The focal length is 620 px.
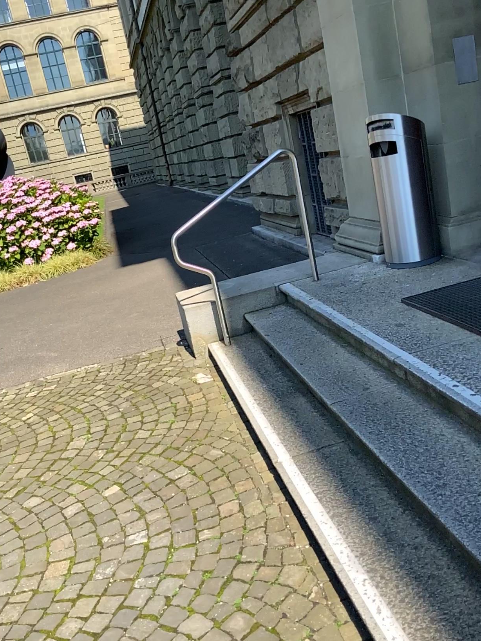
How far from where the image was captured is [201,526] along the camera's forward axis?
8.63 feet

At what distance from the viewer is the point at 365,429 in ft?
8.79

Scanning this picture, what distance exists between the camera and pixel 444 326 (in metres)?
3.07

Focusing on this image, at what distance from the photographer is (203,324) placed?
15.5 ft

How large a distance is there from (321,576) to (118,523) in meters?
1.03

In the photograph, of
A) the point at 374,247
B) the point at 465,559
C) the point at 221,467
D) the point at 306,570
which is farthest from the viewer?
the point at 374,247

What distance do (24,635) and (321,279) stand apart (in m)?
3.04

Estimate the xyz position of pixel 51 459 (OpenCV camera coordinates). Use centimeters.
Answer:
(-107, 78, 351)

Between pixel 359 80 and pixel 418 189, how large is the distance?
0.93m

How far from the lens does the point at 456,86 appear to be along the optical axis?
13.7 feet

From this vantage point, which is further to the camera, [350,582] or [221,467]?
[221,467]

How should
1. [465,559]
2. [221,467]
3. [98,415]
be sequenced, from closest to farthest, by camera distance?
[465,559]
[221,467]
[98,415]

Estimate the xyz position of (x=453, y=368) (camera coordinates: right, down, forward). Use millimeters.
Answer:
(889, 199, 2621)

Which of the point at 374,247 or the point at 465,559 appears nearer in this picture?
the point at 465,559

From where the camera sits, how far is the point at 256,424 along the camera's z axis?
3302mm

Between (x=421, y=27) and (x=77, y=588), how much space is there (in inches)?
155

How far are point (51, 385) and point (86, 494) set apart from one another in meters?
1.86

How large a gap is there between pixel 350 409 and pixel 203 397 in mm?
1306

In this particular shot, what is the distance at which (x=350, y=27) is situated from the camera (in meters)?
4.50

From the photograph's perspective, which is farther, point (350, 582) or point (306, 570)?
point (306, 570)

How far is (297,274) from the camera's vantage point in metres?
4.94

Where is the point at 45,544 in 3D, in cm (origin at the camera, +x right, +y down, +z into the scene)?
(-85, 98, 273)

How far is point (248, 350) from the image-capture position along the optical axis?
13.9ft
